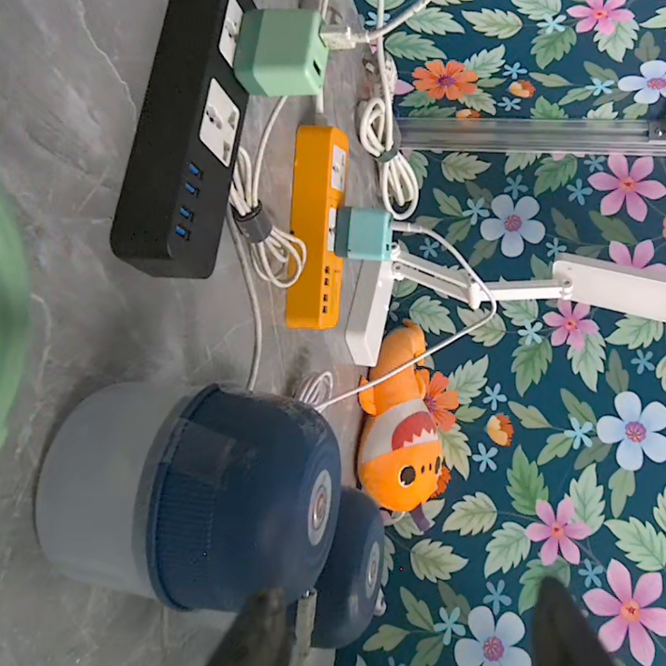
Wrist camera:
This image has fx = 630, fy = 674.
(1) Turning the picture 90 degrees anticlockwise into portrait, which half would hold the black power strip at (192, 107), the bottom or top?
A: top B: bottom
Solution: B
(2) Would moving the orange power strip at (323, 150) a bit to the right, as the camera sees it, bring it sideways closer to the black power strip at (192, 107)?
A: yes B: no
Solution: B
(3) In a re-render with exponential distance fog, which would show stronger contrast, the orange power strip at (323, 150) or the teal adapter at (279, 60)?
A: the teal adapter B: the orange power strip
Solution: A
